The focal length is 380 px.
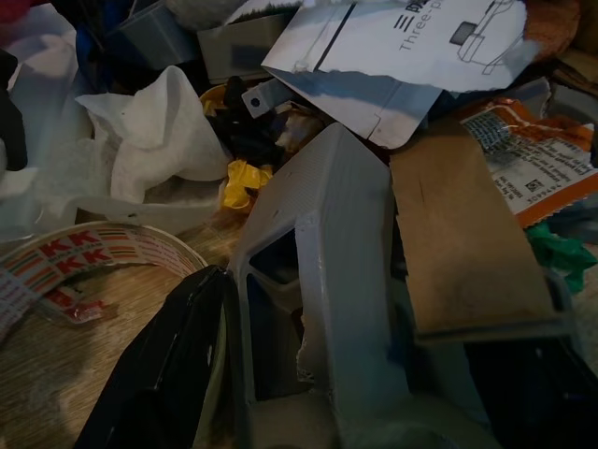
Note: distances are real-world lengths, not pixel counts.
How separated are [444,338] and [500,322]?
1.2cm

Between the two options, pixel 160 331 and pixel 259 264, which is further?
pixel 259 264

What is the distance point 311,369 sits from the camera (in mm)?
76

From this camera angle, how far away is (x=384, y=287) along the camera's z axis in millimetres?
89

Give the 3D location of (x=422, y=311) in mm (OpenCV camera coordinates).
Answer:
(27, 19, 84)

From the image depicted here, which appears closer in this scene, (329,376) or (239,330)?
(329,376)

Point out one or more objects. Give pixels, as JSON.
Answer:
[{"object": "orange wrapper", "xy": [533, 167]}, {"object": "tape roll", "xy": [76, 262]}]

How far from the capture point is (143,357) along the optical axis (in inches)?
2.83

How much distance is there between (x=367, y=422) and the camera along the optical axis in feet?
0.229

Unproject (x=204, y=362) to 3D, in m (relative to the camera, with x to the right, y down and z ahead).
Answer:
(-0.022, 0.032, 0.086)

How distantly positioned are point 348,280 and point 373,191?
0.106 ft

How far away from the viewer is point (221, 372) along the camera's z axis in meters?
0.113

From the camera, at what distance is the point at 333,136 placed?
0.362ft

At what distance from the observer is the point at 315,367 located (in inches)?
2.97

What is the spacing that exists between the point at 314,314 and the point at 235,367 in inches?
1.30

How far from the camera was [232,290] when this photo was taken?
0.106 m

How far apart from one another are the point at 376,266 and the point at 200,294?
1.70 inches
